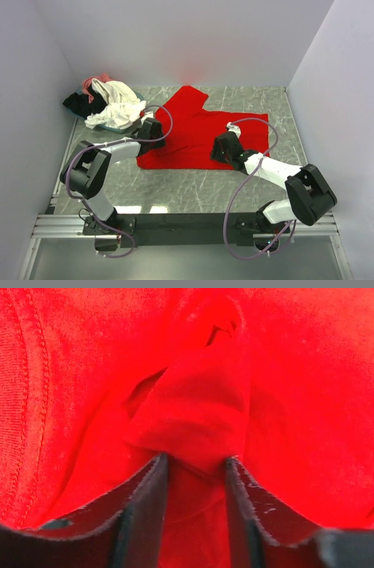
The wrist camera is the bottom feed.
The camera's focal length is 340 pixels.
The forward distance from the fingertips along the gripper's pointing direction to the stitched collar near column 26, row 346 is 1.1 inches.
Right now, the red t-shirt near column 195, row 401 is 1.1 inches from the gripper tips.
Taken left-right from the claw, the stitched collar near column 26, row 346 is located 2.7 inches left.
